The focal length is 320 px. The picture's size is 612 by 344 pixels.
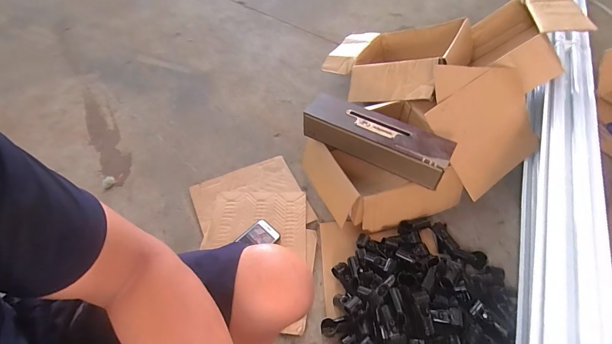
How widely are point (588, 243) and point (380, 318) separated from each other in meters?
0.460

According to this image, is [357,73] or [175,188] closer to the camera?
[175,188]

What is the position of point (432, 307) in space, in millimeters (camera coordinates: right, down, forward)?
(262, 282, 666)

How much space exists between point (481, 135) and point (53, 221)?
3.023ft

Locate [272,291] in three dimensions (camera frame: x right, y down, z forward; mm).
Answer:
(-38, 137, 366)

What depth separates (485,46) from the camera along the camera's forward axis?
4.115ft

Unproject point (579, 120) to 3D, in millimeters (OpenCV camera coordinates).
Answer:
(758, -143, 891)

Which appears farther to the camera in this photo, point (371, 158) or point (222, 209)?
point (222, 209)

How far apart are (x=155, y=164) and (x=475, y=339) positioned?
100.1cm

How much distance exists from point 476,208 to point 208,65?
51.51 inches

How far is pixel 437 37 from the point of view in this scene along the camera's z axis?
1184 millimetres

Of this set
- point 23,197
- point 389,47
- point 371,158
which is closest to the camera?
point 23,197

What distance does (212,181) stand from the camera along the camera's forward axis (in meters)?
0.985

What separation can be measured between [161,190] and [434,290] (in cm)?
80.3

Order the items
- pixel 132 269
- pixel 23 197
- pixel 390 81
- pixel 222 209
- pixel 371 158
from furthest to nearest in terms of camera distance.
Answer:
pixel 390 81, pixel 222 209, pixel 371 158, pixel 132 269, pixel 23 197

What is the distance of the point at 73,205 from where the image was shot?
28.4 cm

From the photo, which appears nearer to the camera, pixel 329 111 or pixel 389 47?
pixel 329 111

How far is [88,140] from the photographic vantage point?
46.31 inches

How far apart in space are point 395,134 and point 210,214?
0.549m

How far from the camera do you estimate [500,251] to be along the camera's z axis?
820mm

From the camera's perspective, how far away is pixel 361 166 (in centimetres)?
98.2

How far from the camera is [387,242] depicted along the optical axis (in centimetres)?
81.2

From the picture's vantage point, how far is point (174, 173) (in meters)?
1.036
